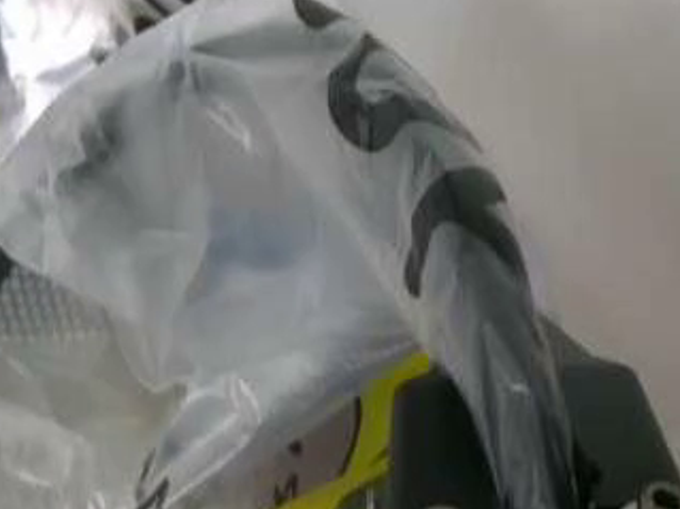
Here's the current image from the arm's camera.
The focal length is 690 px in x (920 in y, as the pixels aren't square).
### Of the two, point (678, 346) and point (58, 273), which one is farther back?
Point (678, 346).

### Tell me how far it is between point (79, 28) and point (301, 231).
About 9.6 inches.

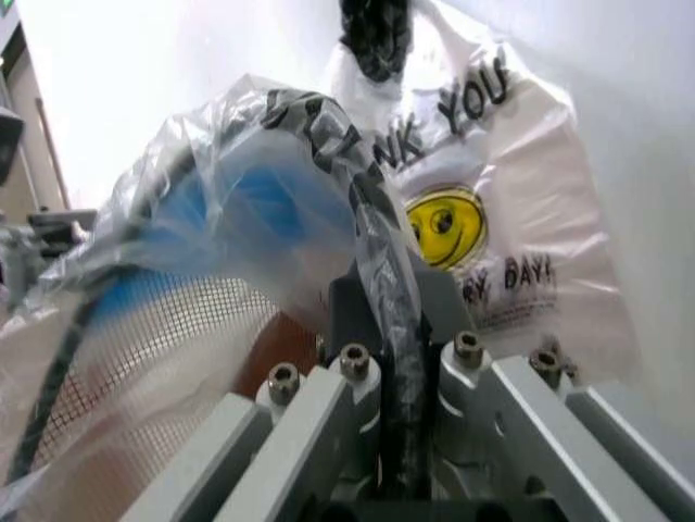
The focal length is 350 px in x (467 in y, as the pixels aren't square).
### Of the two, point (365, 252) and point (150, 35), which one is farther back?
Point (150, 35).

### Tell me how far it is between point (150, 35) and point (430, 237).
About 21.5 inches.

